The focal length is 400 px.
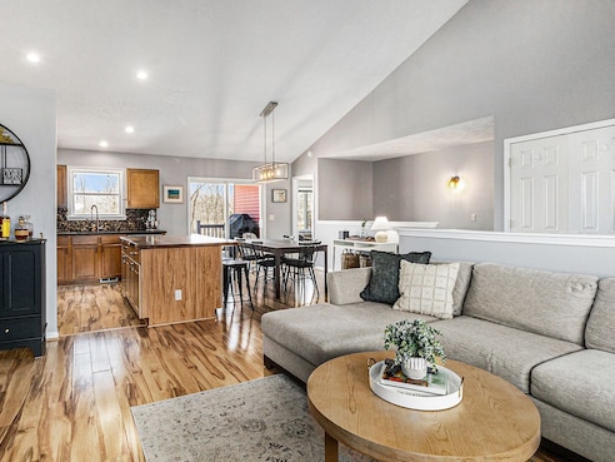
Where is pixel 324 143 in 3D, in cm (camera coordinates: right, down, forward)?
(31, -176, 805)

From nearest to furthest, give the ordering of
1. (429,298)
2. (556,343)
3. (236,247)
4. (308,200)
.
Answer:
(556,343) < (429,298) < (236,247) < (308,200)

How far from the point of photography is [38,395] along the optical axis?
2.53 m

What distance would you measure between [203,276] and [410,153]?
16.1ft

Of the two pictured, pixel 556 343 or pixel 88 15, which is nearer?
pixel 556 343

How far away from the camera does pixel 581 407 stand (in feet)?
6.13

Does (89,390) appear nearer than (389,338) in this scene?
No

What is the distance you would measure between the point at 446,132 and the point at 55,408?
18.2 ft

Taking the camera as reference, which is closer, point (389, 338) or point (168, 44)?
point (389, 338)

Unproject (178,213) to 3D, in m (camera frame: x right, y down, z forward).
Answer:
(-2.70, -0.36, 8.00)

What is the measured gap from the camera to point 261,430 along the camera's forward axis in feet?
7.20

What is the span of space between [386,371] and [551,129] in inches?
150

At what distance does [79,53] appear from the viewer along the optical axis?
4.33m

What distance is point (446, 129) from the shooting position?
5.64 metres

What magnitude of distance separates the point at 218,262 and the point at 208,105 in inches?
108

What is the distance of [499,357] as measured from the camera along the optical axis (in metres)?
2.25

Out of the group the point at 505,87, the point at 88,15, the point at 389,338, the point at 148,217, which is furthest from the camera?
the point at 148,217

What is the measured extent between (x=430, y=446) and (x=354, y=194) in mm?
7569

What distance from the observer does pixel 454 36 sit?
5328 mm

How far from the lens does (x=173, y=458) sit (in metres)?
1.90

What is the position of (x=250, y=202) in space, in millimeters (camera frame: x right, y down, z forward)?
(-1342, -666, 9082)

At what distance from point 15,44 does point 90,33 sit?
0.82 metres

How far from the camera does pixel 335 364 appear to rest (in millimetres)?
2060
